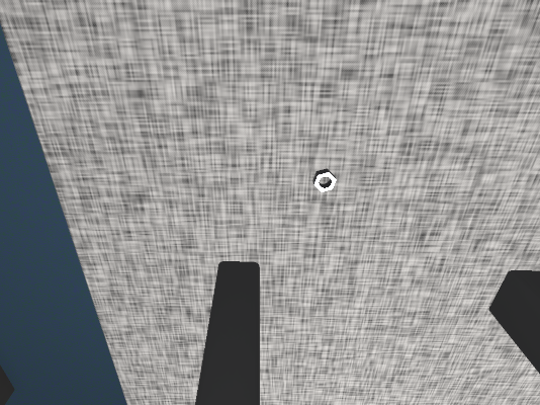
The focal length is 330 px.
<question>Find the depth of the nut at column 325, row 185. A rough figure will do.</question>
<answer>225mm</answer>
<question>Could you work out the distance between the nut at column 325, row 185 and point column 77, row 333? A rough figure will do.</question>
<answer>1554mm</answer>
<question>Let me know the depth of point column 284, row 116. A rough figure will do.</question>
<answer>206mm</answer>
<question>Compared with point column 61, row 104, is point column 186, row 398 closer to the camera? True or false?</question>
<answer>false</answer>
<question>Find the depth of point column 157, row 97. A rough figure will do.</question>
<answer>199mm</answer>
<question>Is it the case that point column 77, row 333 lies farther from the camera than point column 96, row 245? True or false?</question>
<answer>true</answer>
<question>If you stretched a string from point column 61, row 104 straight to point column 186, row 398, how long would it be? A rough figure will do.</question>
<answer>303mm</answer>
<question>Roughly how far is point column 157, row 97 from point column 96, row 245 in the actual scene? A rough figure will do.</question>
<answer>125mm</answer>
